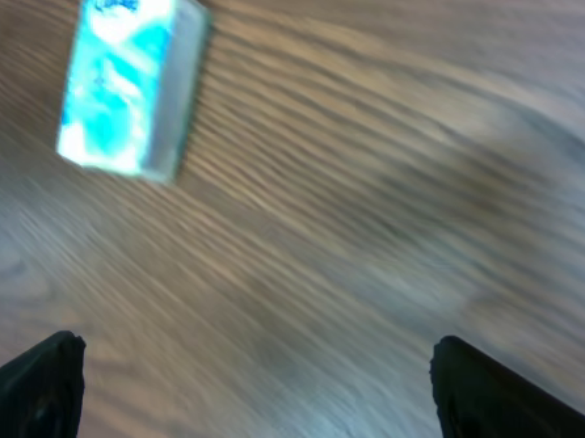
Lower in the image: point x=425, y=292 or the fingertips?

the fingertips

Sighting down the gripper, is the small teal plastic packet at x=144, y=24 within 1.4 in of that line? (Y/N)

N

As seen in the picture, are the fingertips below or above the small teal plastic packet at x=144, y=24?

below

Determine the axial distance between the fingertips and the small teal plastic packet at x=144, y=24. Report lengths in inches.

4

